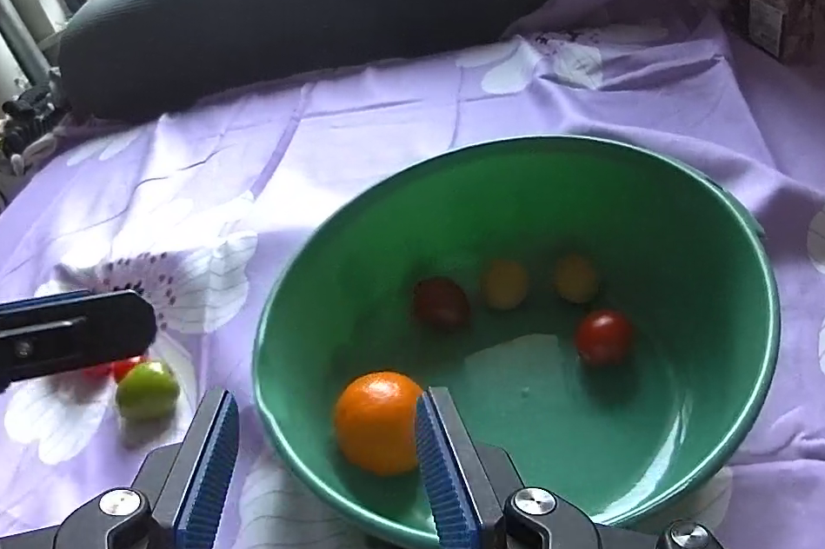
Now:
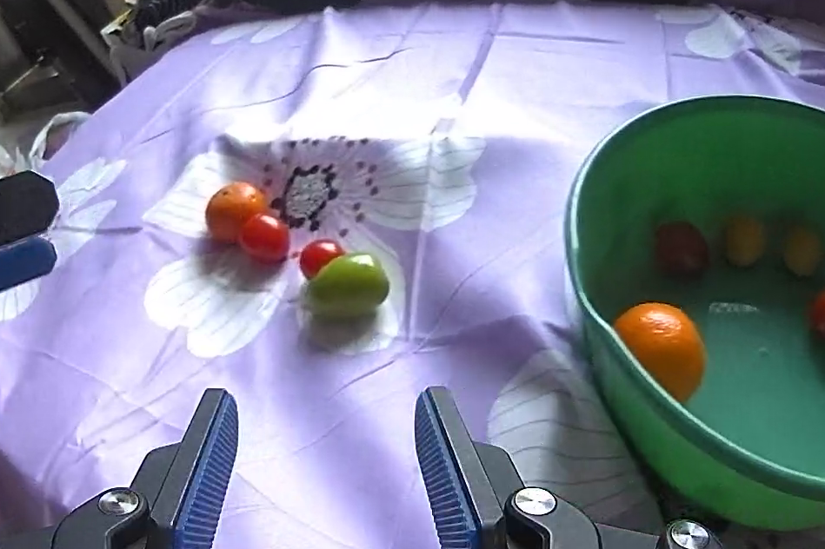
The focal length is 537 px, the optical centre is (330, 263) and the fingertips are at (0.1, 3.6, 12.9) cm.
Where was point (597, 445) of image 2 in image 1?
[316, 513]
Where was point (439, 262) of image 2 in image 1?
[218, 359]
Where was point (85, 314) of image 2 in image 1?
out of view
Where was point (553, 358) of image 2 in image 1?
[279, 438]
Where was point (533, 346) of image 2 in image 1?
[267, 428]
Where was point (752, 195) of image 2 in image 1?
[517, 234]
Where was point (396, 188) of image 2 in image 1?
[187, 296]
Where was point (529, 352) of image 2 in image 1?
[265, 434]
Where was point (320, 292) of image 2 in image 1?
[123, 399]
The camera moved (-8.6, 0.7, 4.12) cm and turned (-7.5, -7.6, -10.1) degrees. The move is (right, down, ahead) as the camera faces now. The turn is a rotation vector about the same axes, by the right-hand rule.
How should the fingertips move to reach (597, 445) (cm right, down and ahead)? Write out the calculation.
In image 1: (316, 513)
Lens distortion: too large to triangulate
Depth by eye ≈ 16.1 cm
Right of the camera ≈ 9.2 cm
Down from the camera ≈ 6.3 cm
From the fingertips = (right, down, depth) - fingertips = (9.2, 6.3, 16.1) - (0.1, 3.6, 12.9) = (9.1, 2.7, 3.2) cm
If I closed now, would that point be between the fingertips? no
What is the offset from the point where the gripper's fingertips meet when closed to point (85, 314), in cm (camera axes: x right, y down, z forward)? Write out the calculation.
In image 1: out of view, so can't triangulate
Depth by eye ≈ 31.2 cm
Right of the camera ≈ -15.4 cm
Down from the camera ≈ 3.2 cm
From the fingertips = (right, down, depth) - fingertips = (-15.4, 3.2, 31.2) - (0.1, 3.6, 12.9) = (-15.5, -0.4, 18.3) cm
If I closed now, would that point be between the fingertips? no
